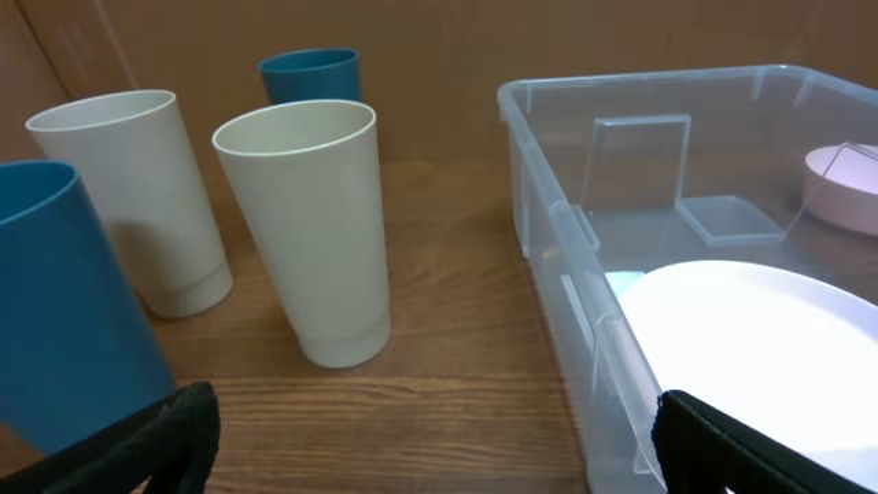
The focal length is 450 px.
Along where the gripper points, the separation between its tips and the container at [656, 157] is three hundred fifty-five millimetres.
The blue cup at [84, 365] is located two hundred sixteen millimetres from the end effector's fingertips.
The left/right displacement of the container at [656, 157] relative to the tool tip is two hundred nine millimetres to the right.
